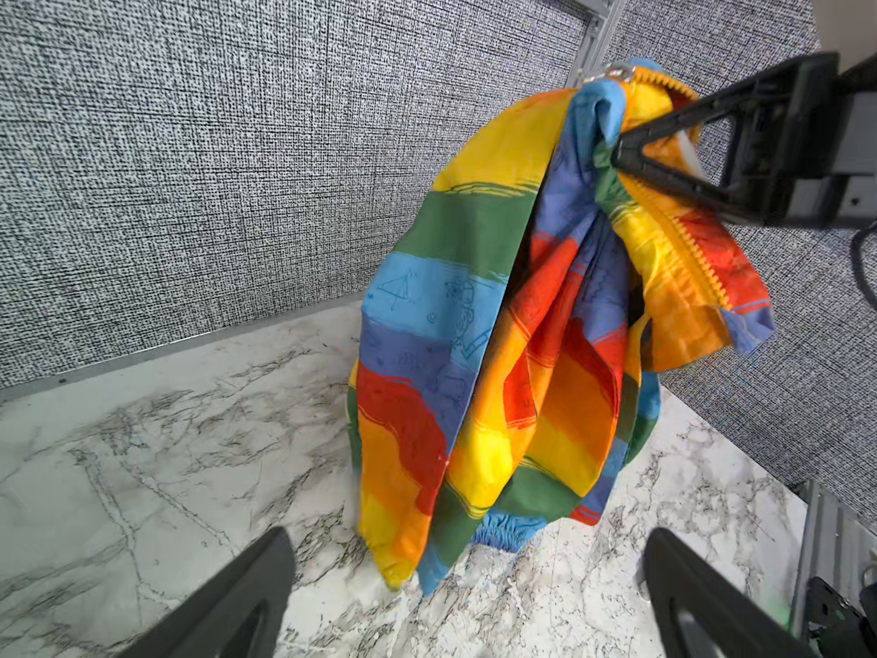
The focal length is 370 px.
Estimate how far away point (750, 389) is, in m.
0.661
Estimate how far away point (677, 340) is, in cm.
18.5
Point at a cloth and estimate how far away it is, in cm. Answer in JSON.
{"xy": [557, 284], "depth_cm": 20.9}
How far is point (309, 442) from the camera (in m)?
0.428
